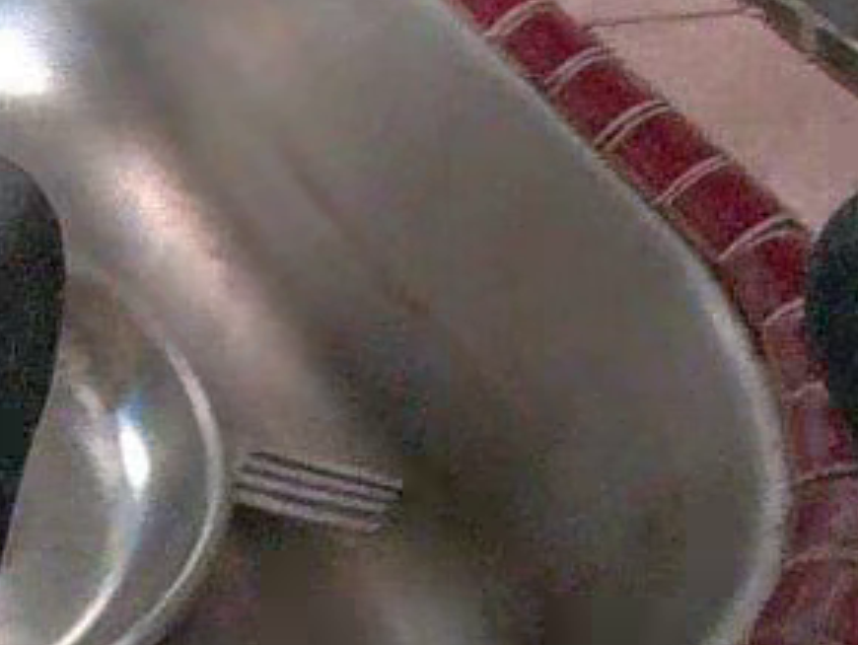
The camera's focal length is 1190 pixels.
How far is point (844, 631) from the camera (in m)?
0.161
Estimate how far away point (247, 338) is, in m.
0.351
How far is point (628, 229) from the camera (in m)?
0.254
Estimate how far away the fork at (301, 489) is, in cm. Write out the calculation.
Actual size: about 4.6 cm
Edges: (234, 478), (394, 505)
Size in the image = sqrt((394 - 234)^2 + (505 - 478)^2) = 162 px
Depth = focal length * actual size / size in the image = 1190 * 4.6 / 162 = 33.8 cm
